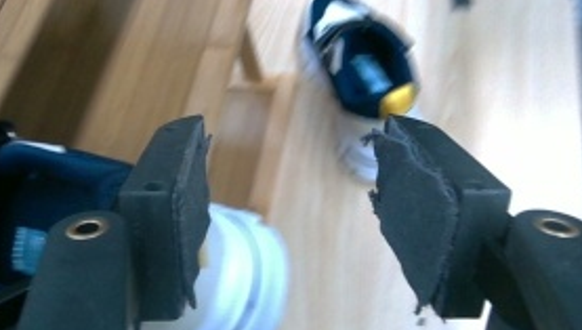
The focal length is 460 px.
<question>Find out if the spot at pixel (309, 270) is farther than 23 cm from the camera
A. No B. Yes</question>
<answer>B</answer>
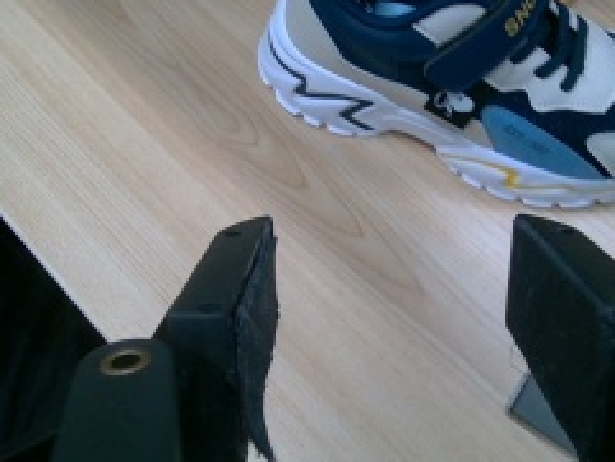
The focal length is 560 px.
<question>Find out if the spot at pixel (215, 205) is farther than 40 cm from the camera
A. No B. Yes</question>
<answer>A</answer>
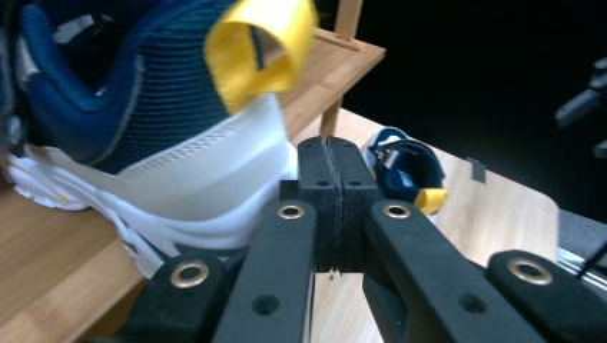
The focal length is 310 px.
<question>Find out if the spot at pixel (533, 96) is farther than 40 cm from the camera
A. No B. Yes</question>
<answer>B</answer>
